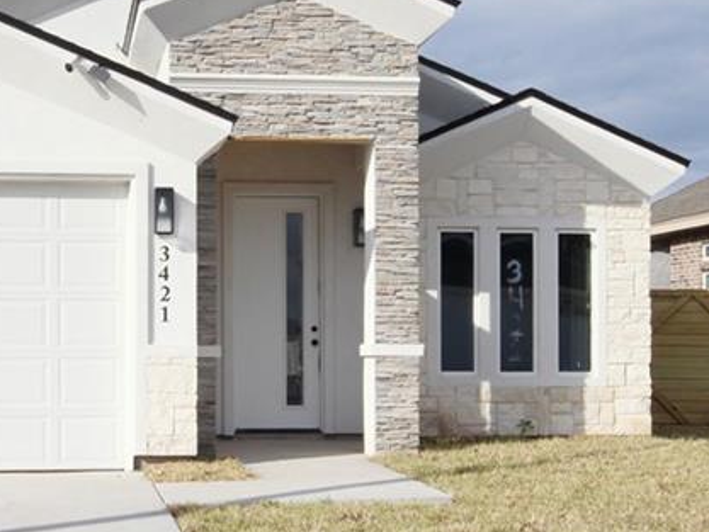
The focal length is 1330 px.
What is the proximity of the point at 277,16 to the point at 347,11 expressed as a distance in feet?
2.35

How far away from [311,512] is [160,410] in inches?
113

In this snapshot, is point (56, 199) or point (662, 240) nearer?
point (56, 199)

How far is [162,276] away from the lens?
1209 centimetres

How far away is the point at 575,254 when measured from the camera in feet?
53.3

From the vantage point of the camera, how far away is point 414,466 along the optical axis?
12.7 m

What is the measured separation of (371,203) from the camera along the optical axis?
1390cm

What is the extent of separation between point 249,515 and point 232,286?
20.8 ft

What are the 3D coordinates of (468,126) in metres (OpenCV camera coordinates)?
(1.29, -1.60, 15.61)

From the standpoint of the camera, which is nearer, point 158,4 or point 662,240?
point 158,4

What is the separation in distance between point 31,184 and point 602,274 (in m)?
7.18

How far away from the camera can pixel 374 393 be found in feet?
45.4

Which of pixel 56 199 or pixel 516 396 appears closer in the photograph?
pixel 56 199

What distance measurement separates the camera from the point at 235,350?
15.5 metres

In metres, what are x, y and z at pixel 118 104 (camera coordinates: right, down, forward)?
(-2.15, -1.48, 12.04)

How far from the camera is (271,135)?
13.6 m

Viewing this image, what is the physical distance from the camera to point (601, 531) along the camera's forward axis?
30.2 ft

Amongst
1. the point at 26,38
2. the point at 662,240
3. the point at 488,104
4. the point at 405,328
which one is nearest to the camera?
the point at 26,38

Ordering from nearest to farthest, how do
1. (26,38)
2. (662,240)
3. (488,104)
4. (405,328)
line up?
(26,38), (405,328), (488,104), (662,240)

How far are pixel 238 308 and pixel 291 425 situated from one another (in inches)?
60.2

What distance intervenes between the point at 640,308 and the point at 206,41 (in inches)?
244

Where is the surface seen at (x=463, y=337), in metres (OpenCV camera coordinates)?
(1.26, 0.84, 15.81)

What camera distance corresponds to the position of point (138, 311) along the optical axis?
12013 millimetres
